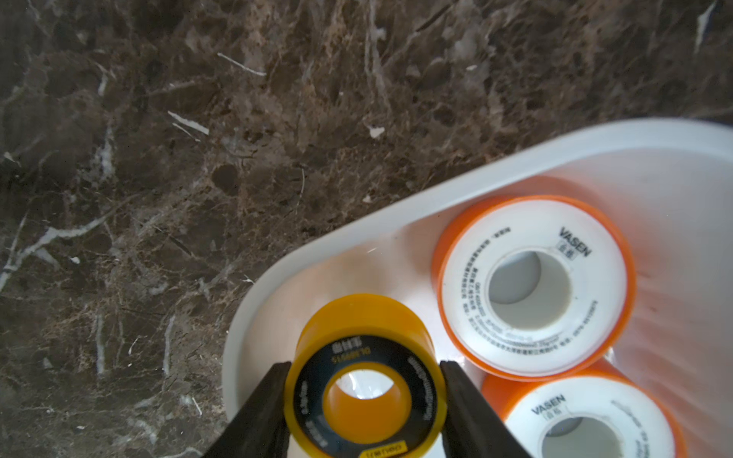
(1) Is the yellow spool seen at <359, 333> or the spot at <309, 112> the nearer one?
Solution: the yellow spool seen at <359, 333>
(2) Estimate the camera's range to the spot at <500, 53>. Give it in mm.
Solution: 115 mm
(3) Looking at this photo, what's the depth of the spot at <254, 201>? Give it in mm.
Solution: 142 mm
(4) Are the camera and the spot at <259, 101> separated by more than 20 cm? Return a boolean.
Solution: false
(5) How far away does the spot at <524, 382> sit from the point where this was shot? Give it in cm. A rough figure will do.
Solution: 11 cm
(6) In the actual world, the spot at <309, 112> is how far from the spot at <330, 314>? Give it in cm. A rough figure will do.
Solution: 9 cm
